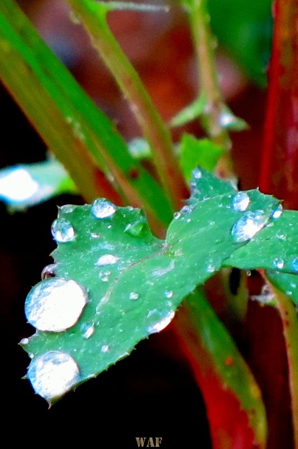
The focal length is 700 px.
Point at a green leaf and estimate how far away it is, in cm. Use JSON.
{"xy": [124, 280], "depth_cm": 5.5}
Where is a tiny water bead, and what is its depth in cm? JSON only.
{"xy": [55, 304], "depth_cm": 5.5}
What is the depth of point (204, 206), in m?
0.058
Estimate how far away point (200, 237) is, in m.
0.055
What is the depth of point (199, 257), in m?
0.053
